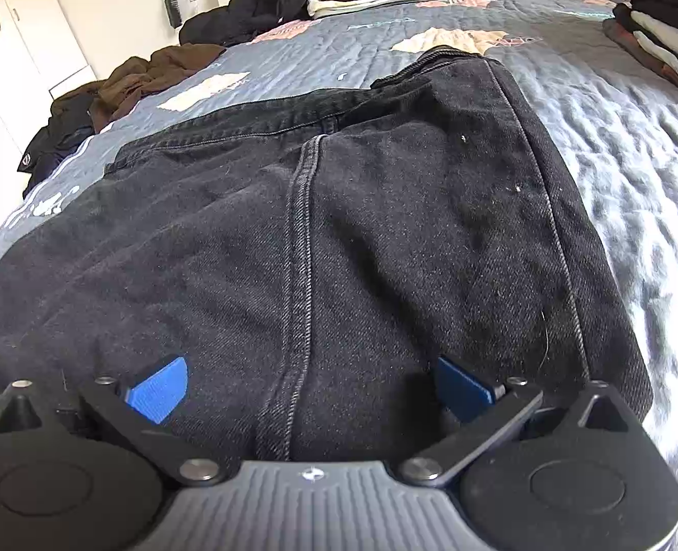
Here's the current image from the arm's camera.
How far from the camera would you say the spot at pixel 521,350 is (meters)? Maybe 0.134 m.
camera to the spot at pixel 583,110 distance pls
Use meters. Looks like 0.299 m.
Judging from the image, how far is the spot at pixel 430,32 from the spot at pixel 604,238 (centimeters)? 62.7 cm or so.
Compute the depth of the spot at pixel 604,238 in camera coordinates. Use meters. Maybe 0.200 m.
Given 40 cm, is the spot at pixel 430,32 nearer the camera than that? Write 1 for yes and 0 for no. 0
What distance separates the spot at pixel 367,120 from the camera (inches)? Estimated at 9.9 in.
